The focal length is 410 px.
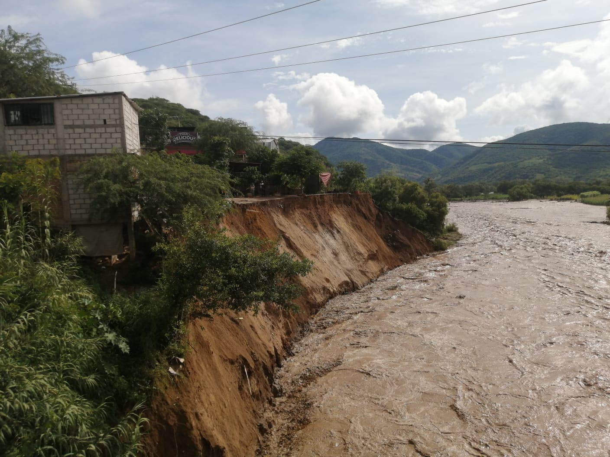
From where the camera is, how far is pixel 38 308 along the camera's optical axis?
22.8 ft

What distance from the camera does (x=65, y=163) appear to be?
12.1 m

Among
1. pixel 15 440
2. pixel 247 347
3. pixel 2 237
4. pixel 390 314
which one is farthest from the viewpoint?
pixel 390 314

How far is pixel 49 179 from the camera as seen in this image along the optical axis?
10.9 meters

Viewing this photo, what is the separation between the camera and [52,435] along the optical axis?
520 centimetres

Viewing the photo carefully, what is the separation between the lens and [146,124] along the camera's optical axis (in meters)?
35.3

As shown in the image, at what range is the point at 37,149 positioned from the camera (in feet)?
39.9

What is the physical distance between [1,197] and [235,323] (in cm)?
656

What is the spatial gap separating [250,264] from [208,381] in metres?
2.82

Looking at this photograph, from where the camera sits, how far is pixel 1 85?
19.3 metres

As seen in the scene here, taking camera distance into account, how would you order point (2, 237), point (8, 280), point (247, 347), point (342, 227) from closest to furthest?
1. point (8, 280)
2. point (2, 237)
3. point (247, 347)
4. point (342, 227)

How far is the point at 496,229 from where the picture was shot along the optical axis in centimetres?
4206

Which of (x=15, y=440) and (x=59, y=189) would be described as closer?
(x=15, y=440)

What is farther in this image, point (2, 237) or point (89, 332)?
point (2, 237)

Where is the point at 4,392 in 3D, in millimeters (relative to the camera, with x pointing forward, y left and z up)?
(5137, 3759, -2051)

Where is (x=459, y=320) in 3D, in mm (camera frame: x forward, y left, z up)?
(16469, -6178, -3675)

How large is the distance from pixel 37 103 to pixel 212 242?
8254 mm

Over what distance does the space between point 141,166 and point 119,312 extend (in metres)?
4.80

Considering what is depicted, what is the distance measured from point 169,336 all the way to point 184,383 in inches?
38.8

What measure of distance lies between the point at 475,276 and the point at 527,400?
13.3 m

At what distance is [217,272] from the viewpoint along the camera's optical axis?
8.03 metres

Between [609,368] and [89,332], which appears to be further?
[609,368]

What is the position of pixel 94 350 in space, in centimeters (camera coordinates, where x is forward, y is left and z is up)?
(687, 352, -205)
